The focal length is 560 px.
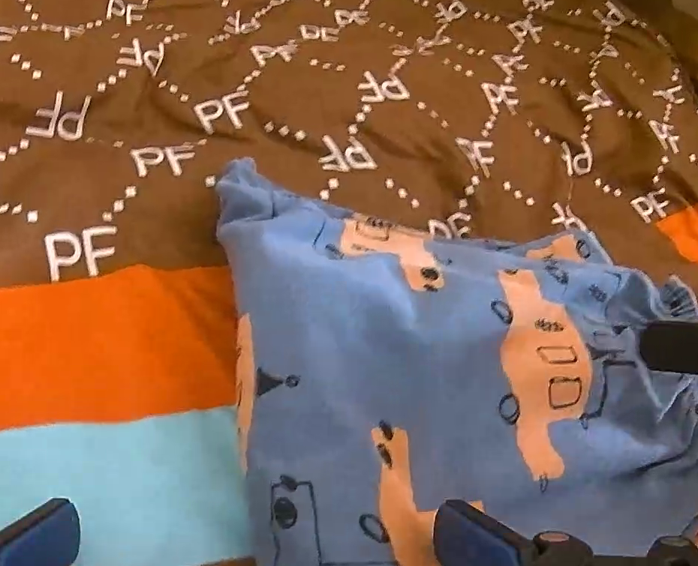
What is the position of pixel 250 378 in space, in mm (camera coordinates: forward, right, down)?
(168, -30, 30)

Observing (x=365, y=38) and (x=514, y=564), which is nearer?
(x=514, y=564)

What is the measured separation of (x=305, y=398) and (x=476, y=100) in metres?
0.282

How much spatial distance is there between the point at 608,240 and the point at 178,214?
269 mm

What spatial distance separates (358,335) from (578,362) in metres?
0.088

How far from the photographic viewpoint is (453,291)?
200mm

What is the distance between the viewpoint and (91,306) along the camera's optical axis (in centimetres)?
20.4

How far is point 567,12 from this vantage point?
46.6 cm

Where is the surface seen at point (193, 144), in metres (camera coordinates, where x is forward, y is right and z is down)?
(0.288, -0.082, -0.077)

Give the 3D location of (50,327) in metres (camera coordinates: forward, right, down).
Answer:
(0.190, -0.113, 0.014)

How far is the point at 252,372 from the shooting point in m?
0.168

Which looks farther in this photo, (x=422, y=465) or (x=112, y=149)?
(x=112, y=149)

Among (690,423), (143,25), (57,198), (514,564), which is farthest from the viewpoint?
(143,25)

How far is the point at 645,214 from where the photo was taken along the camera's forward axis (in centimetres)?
37.5

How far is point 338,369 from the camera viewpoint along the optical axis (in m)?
0.171

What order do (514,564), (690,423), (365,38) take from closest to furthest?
1. (514,564)
2. (690,423)
3. (365,38)

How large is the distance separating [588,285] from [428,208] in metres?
0.110

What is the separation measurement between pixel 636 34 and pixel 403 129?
0.978 ft

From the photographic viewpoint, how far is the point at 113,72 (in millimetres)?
285

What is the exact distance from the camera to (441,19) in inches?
19.00

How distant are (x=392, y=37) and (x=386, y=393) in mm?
364

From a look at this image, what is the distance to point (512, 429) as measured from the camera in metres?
0.181

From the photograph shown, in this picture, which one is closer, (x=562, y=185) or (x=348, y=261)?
(x=348, y=261)
